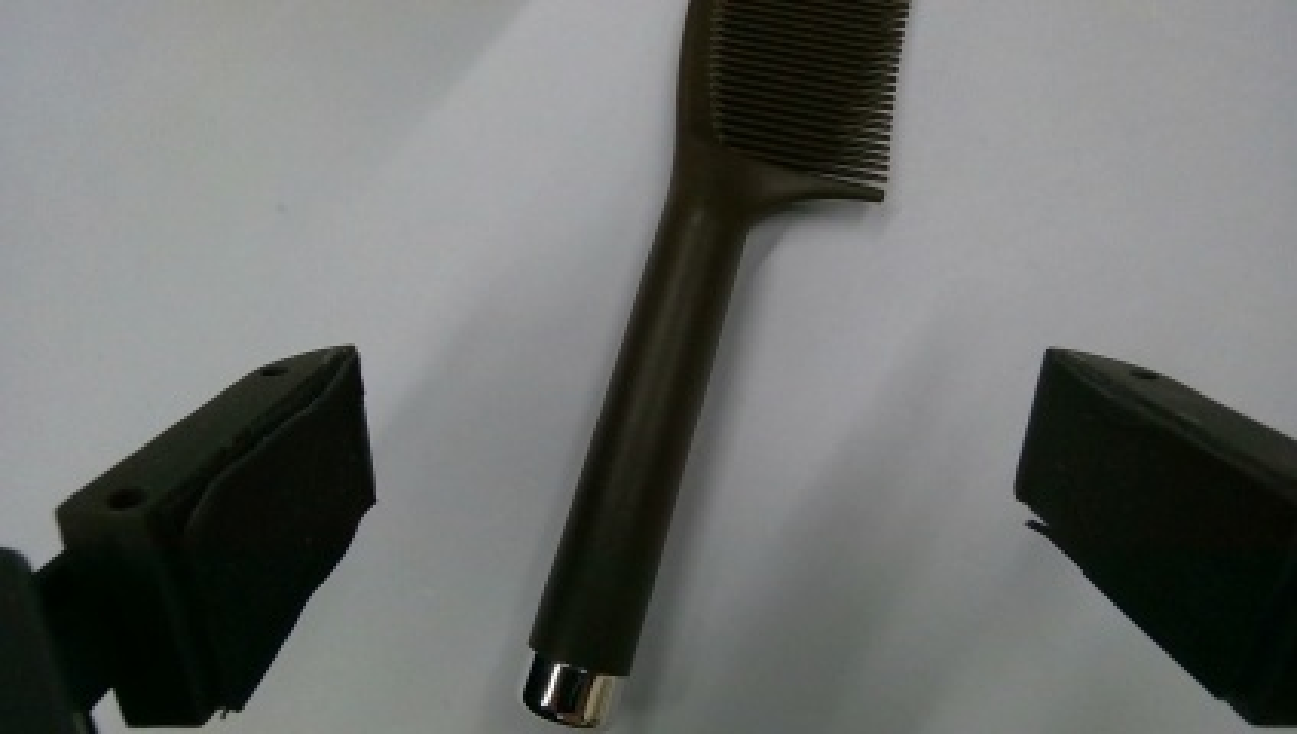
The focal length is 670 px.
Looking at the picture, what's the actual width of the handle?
Approx. 1.7 cm
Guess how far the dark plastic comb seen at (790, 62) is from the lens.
Approx. 15.1 cm
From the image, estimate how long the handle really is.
Approx. 9.4 cm
